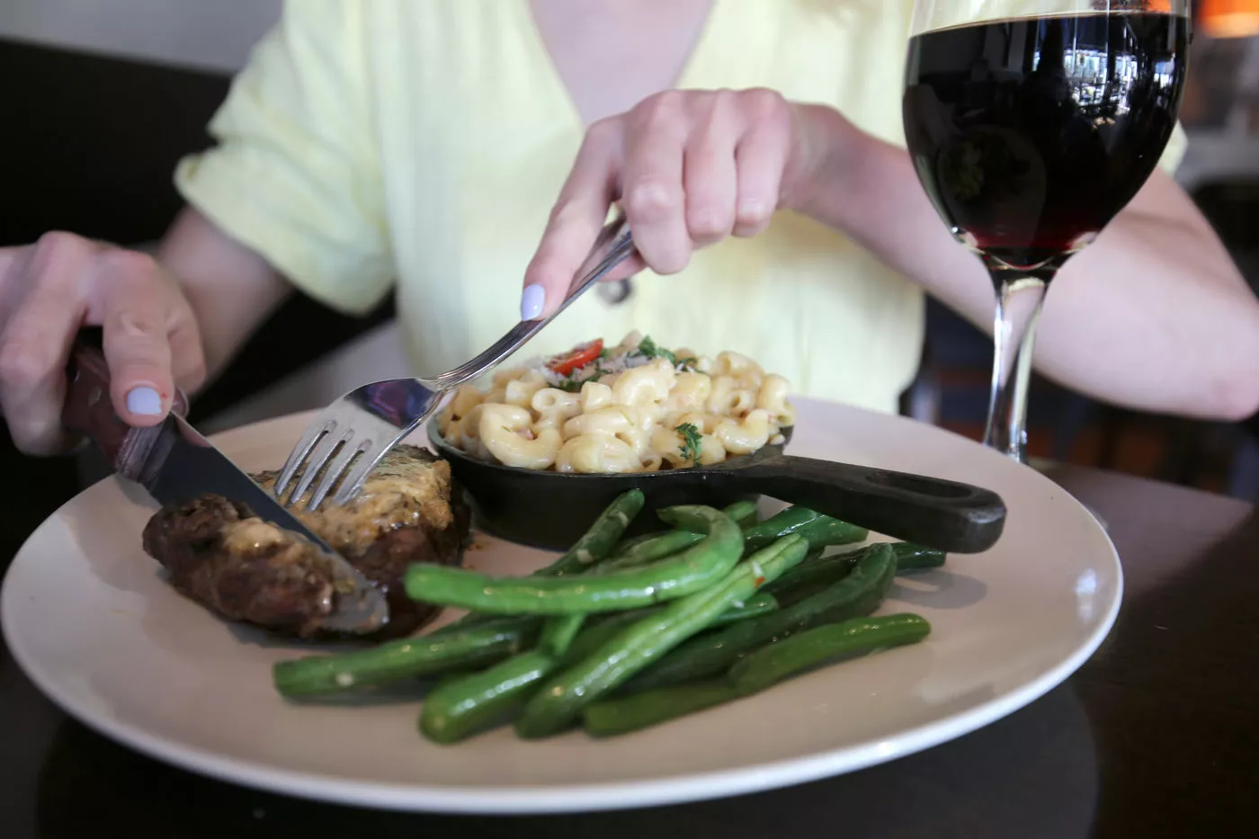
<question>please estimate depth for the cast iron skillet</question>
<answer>0.385 m</answer>
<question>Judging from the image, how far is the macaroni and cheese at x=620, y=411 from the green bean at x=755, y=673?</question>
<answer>0.142 m</answer>
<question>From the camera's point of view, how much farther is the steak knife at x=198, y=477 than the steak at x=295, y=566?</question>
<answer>0.053 m</answer>
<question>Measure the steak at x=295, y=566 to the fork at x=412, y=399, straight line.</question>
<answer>0.097 m</answer>
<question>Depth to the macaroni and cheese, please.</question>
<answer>0.428 m</answer>
